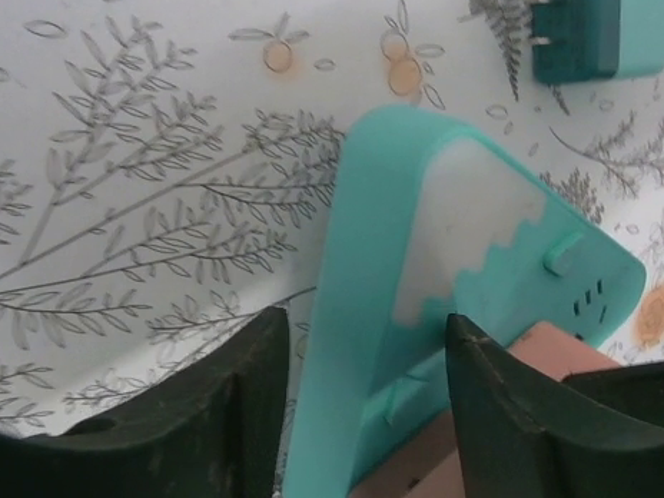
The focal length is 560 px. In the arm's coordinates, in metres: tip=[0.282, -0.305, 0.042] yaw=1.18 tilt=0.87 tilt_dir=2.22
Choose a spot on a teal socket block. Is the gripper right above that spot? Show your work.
Teal socket block: pixel (395, 236)
Where the gripper would land: (365, 322)
Offset right in the picture ~ 0.000 m
Offset up in the picture ~ 0.025 m
Picture right, in the arm's axes = (cos(yaw), sin(yaw)) = (cos(1.18), sin(1.18)) = (0.381, 0.925)
Picture up, in the arm's axes = (-sin(yaw), cos(yaw)) = (-0.925, 0.381)
Move = offset right * picture right + offset up * picture up = 0.000 * (0.381, 0.925) + 0.025 * (-0.925, 0.381) = (-0.023, 0.010) m
Goal = tip + move = (0.282, -0.305) + (-0.023, 0.010) = (0.259, -0.295) m
Length of the move = sqrt((-0.023)**2 + 0.010**2) = 0.025 m
Lined up (within 0.02 m)? 0.025 >= 0.02, so no
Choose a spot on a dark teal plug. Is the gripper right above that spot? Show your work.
Dark teal plug: pixel (603, 16)
Where the gripper would land: (365, 322)
Offset right in the picture ~ 0.090 m
Offset up in the picture ~ 0.090 m
Picture right, in the arm's axes = (cos(yaw), sin(yaw)) = (cos(1.18), sin(1.18)) = (0.381, 0.925)
Picture up, in the arm's axes = (-sin(yaw), cos(yaw)) = (-0.925, 0.381)
Move = offset right * picture right + offset up * picture up = 0.090 * (0.381, 0.925) + 0.090 * (-0.925, 0.381) = (-0.049, 0.118) m
Goal = tip + move = (0.282, -0.305) + (-0.049, 0.118) = (0.233, -0.187) m
Length of the move = sqrt((-0.049)**2 + 0.118**2) = 0.128 m
Lined up (within 0.02 m)? 0.128 >= 0.02, so no
